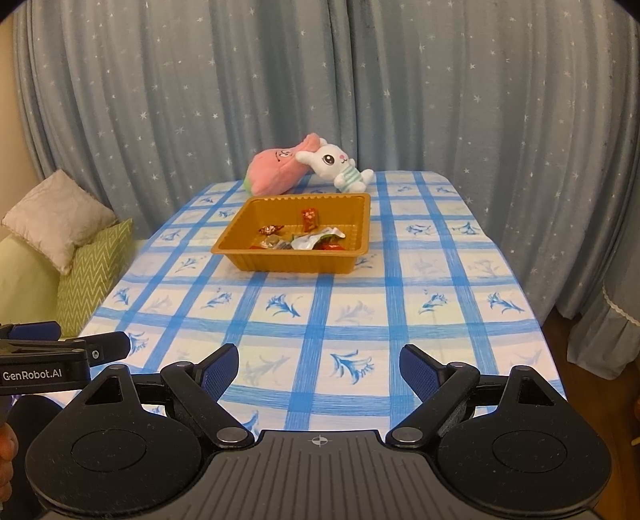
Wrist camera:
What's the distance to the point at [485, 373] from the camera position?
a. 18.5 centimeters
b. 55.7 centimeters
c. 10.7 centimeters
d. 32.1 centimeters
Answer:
d
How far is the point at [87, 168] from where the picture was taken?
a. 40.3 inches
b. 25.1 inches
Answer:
a
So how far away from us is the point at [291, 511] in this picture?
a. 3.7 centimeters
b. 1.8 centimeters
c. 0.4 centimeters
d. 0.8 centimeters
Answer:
a
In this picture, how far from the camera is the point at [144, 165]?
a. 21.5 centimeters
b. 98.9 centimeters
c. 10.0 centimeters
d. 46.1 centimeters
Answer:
b
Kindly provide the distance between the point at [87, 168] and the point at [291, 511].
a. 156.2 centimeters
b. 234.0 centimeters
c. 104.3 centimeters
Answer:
a
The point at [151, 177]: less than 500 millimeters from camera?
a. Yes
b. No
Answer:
b
